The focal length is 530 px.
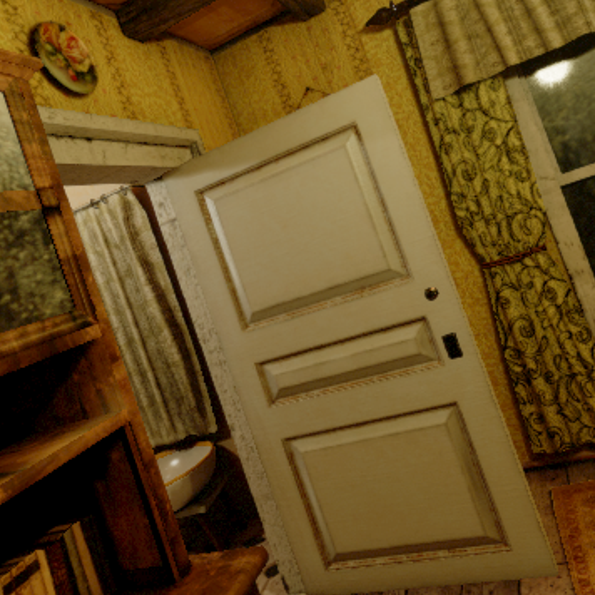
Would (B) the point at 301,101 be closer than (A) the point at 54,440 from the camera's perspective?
No

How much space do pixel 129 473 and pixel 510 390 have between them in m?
2.29

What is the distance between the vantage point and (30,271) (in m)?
1.12

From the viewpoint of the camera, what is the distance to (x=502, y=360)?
9.74ft

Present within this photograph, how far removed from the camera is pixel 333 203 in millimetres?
2233

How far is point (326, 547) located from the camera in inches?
103

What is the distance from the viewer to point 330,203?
2237 mm

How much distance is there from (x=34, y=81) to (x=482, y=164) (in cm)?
208

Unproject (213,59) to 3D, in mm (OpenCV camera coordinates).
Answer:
(-531, -1506, 3201)

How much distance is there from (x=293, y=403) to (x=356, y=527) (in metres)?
0.60

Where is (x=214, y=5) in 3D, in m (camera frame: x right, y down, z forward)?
(-0.44, -1.55, 2.65)

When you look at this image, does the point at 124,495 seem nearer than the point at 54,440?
No

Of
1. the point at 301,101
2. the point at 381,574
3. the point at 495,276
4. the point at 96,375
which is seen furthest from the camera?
the point at 301,101

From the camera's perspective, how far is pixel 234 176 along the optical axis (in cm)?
239

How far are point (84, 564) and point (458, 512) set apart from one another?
1564mm

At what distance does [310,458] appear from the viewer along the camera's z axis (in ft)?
8.32

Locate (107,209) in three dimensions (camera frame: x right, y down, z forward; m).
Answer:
(-1.28, -0.61, 3.59)

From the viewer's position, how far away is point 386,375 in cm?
233

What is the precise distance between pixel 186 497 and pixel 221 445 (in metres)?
0.51

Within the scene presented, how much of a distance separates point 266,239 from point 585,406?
5.96 ft

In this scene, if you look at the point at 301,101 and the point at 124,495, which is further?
the point at 301,101

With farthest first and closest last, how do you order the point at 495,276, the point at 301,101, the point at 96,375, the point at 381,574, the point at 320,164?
the point at 301,101, the point at 495,276, the point at 381,574, the point at 320,164, the point at 96,375

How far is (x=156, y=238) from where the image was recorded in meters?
3.63
